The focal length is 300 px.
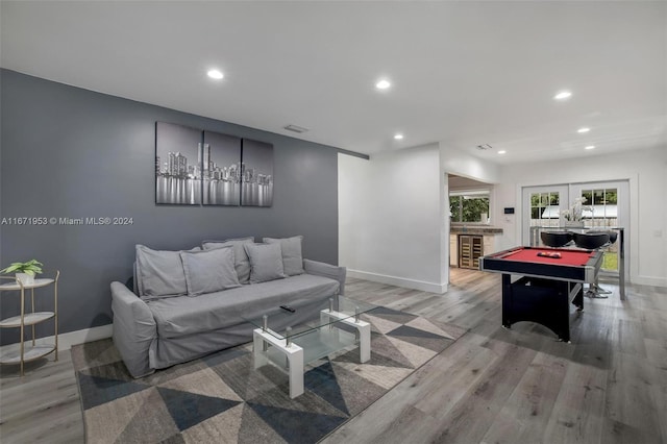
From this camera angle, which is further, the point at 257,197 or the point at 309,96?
the point at 257,197

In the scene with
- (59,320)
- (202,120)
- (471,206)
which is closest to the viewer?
(59,320)

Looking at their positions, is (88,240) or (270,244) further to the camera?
(270,244)

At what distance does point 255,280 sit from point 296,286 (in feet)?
1.77

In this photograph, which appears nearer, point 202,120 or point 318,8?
point 318,8

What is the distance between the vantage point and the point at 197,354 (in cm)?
266

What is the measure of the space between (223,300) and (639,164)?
7440 mm

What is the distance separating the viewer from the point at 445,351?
2.84 metres

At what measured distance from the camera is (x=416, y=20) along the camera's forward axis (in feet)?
6.45

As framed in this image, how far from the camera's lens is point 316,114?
372cm

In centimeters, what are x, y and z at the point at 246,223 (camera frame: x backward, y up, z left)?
(-421, -2, 124)

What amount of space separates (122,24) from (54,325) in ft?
9.11

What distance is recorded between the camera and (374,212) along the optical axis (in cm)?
589

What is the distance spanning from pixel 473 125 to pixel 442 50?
6.87 ft

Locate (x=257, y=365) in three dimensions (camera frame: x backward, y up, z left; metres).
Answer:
(-2.50, -1.21, 0.64)

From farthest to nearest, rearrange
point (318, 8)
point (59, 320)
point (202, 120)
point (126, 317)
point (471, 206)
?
1. point (471, 206)
2. point (202, 120)
3. point (59, 320)
4. point (126, 317)
5. point (318, 8)

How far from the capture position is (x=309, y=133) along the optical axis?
15.0ft

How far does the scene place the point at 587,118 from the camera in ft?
12.5

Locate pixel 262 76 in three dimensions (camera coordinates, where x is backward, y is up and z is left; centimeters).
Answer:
(-275, 135, 66)

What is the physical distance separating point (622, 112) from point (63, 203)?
20.6ft

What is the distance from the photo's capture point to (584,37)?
214cm

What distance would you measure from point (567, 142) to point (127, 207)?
21.3ft

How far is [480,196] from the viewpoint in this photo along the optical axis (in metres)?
7.80
